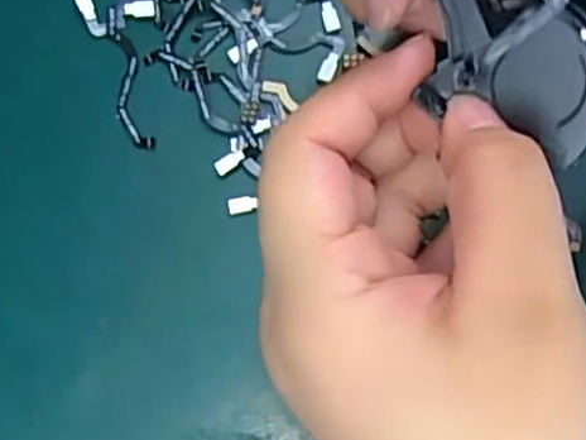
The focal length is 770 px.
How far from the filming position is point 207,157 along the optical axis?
26.9 centimetres

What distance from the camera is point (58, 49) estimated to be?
282 mm

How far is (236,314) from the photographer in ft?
0.847

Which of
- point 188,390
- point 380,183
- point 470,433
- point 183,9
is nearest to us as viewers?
point 470,433

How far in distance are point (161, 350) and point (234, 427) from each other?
0.116ft

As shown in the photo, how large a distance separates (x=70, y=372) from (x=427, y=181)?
13.5cm

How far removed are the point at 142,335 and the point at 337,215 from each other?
0.114 meters

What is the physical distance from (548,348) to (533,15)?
7.5cm

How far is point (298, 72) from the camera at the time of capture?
0.276 meters

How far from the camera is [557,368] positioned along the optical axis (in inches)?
6.03

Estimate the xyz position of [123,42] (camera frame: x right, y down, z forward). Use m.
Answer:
(-0.060, -0.063, 0.282)

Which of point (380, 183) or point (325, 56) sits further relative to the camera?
point (325, 56)

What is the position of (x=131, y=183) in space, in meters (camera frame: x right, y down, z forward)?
(-0.055, -0.012, 0.267)

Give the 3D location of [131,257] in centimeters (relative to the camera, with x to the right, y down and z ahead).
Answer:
(-5.4, 1.3, 26.1)

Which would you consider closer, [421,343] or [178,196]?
[421,343]

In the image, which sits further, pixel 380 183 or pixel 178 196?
pixel 178 196

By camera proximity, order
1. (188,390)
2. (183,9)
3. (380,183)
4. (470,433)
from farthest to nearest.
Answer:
(183,9), (188,390), (380,183), (470,433)

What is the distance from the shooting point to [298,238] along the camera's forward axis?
0.547 feet

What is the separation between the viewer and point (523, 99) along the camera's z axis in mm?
185

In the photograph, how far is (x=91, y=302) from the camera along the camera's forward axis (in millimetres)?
257

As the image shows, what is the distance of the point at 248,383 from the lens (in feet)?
0.831

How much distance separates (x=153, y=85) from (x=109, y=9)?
3.2 centimetres

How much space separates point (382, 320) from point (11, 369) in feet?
0.494
